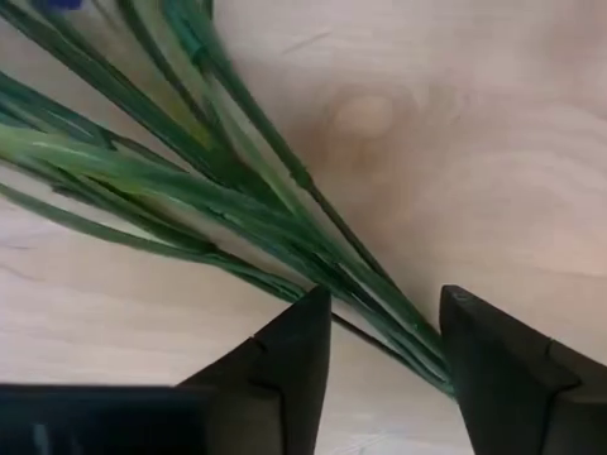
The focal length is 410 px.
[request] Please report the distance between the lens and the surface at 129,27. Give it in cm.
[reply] I'd estimate 10.5cm.
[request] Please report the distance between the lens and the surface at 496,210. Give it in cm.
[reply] I'd estimate 11.1cm.
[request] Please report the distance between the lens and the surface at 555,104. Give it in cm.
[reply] I'd estimate 10.6cm.
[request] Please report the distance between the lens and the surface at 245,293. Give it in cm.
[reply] I'd estimate 11.7cm.
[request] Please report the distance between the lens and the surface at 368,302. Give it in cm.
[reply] I'd estimate 11.5cm.
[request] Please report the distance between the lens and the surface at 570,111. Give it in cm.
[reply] I'd estimate 10.6cm.
